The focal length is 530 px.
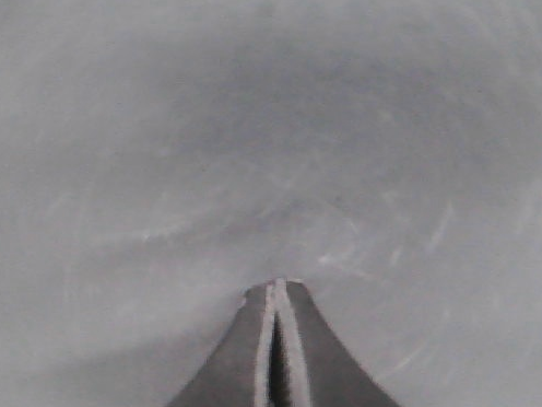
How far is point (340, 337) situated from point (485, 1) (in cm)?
9.0

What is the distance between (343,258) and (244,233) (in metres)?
0.027

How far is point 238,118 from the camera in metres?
0.134

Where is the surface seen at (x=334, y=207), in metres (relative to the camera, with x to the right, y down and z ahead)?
(0.017, 0.001, 0.138)

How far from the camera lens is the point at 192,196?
5.43 inches

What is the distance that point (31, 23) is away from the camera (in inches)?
4.74

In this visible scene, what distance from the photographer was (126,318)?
138mm

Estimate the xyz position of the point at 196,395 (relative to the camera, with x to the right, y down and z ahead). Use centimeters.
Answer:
(-1.0, 2.6, 7.5)

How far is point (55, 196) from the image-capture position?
133 millimetres

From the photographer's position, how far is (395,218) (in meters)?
0.138

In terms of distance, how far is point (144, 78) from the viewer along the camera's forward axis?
12.9 centimetres

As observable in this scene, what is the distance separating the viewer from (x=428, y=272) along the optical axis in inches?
5.49

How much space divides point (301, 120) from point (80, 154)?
0.182 ft

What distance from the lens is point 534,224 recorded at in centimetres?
13.4

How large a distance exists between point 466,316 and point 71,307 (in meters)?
0.100

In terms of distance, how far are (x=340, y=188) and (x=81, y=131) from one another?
66 millimetres

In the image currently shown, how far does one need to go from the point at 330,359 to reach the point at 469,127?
77 mm

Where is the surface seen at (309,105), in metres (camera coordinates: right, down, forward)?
(0.010, -0.025, 0.133)
